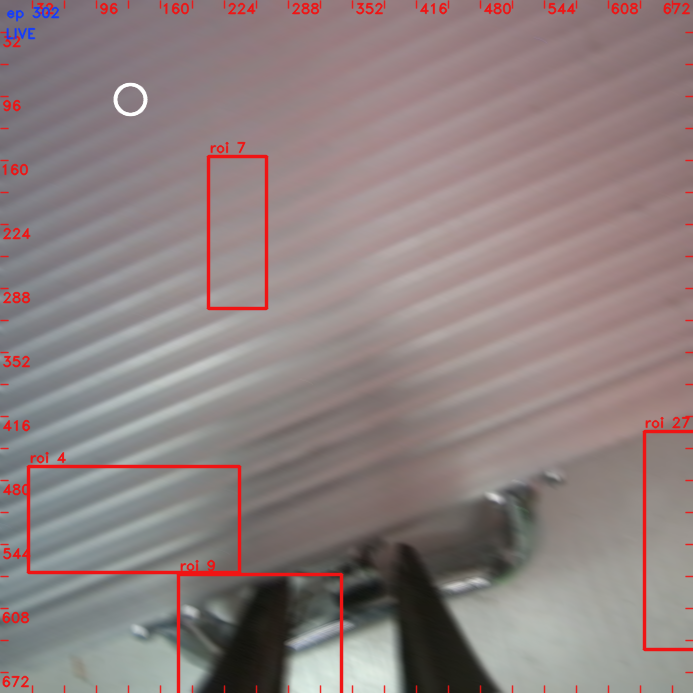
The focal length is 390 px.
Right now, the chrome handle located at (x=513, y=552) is 0.06 m from the gripper tips.
